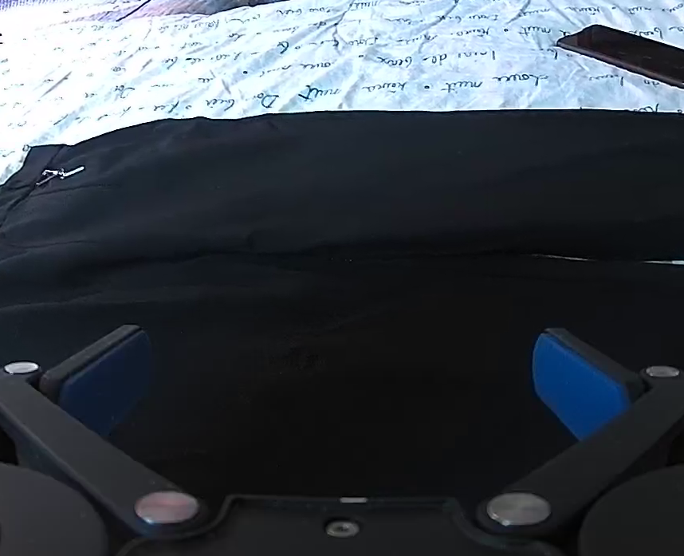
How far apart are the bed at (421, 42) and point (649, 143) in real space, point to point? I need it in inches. The distance is about 11.7 in.
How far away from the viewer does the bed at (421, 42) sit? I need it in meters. 0.580 m or so.
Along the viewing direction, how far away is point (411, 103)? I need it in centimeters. 47.6 cm, roughly.
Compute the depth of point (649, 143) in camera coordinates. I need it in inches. I'd estimate 14.3 in.
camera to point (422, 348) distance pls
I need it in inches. It's 10.9 in away.
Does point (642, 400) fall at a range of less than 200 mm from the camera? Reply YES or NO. YES
